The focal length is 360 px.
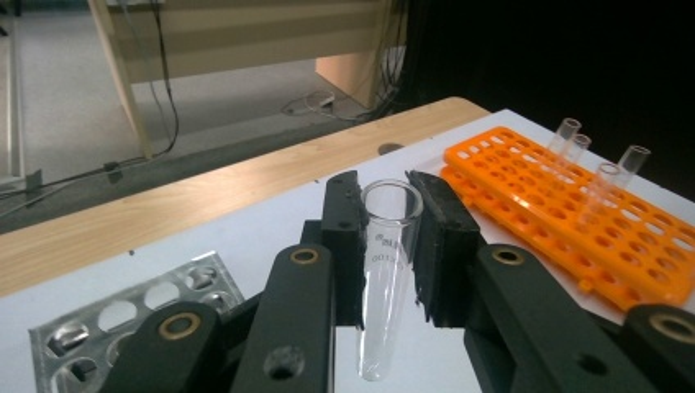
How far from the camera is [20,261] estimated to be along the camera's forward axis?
0.323m

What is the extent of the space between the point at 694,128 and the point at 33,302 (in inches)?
49.66

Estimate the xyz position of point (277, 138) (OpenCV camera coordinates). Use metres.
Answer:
(-0.331, -0.277, 1.697)

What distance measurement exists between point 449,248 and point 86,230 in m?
0.401

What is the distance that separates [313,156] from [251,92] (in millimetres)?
1717

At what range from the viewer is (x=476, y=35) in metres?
1.326

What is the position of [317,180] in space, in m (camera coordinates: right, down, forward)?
(-0.035, -0.018, 0.419)

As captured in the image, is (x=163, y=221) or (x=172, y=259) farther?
(x=163, y=221)

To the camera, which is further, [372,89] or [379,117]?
[372,89]

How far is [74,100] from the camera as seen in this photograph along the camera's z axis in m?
1.822

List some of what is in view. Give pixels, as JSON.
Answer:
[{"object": "clear glass test tube", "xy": [382, 277]}]

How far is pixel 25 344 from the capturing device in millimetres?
249

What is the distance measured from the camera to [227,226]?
35.2 centimetres

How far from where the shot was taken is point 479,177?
0.379 meters

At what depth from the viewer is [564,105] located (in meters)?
1.109

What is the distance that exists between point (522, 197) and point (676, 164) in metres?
0.874

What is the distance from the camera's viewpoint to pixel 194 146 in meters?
1.591

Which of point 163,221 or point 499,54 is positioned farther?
point 499,54
